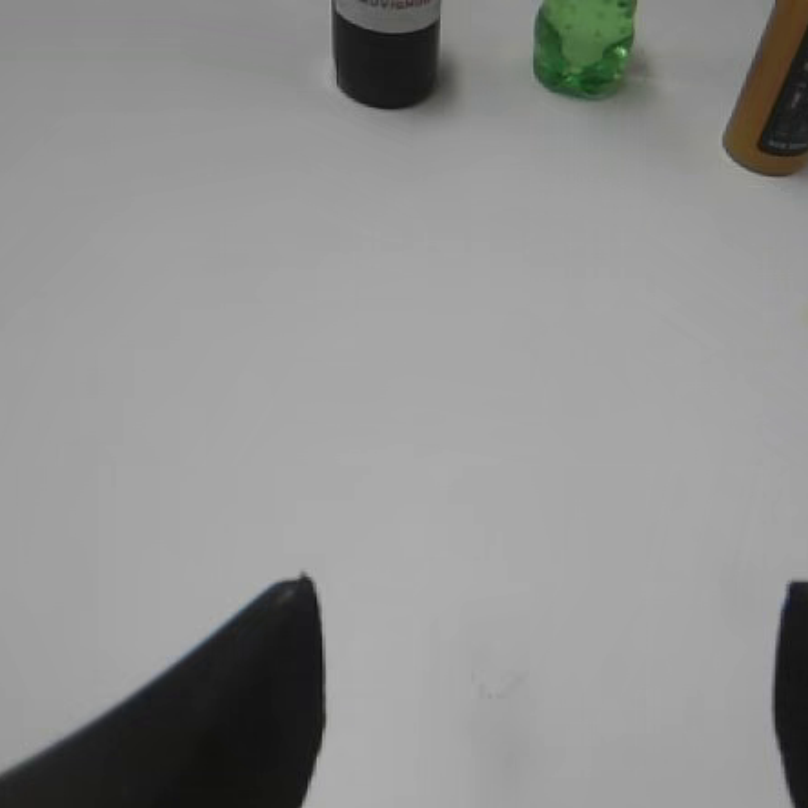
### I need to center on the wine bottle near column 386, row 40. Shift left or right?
That's left.

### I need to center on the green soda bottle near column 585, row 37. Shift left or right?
That's right.

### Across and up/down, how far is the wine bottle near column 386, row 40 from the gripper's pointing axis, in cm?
Go 8.2 centimetres left and 8.9 centimetres up.

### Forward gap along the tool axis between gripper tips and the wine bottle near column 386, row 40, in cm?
40.6 centimetres from the fingertips.

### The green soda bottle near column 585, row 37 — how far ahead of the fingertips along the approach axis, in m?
I'd say 0.435 metres.

